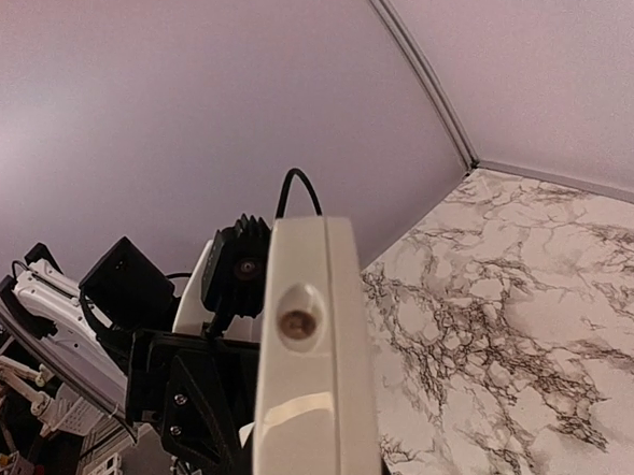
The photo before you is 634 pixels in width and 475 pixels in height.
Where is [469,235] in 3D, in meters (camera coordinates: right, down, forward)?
(0.268, -0.003, 0.614)

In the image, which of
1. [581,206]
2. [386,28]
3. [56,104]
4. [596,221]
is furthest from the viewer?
[386,28]

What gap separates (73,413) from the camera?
809 mm

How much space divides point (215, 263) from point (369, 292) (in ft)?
1.664

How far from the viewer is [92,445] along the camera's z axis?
785mm

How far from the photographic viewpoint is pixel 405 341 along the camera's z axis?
1.716ft

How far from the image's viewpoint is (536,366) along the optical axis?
359 mm

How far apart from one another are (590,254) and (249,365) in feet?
1.541

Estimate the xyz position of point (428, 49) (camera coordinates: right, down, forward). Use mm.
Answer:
(237, -389, 683)

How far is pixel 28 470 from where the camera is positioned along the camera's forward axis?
1458 mm

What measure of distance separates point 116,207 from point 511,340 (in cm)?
67.8

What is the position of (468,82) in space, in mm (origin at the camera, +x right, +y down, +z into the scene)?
(304, -307, 653)

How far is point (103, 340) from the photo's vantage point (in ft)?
0.979

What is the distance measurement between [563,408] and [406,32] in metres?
0.727

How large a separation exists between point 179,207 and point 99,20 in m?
0.398

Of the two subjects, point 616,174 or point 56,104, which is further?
point 56,104

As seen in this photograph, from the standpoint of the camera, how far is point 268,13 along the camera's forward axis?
618mm

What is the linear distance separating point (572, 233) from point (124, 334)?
0.583 m

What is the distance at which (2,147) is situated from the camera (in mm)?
516

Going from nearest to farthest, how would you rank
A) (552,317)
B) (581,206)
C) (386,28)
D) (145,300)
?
(145,300), (552,317), (581,206), (386,28)

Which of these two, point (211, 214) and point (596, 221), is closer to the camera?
point (596, 221)

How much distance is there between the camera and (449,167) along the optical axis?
0.827 m

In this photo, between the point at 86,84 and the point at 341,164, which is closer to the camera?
the point at 86,84
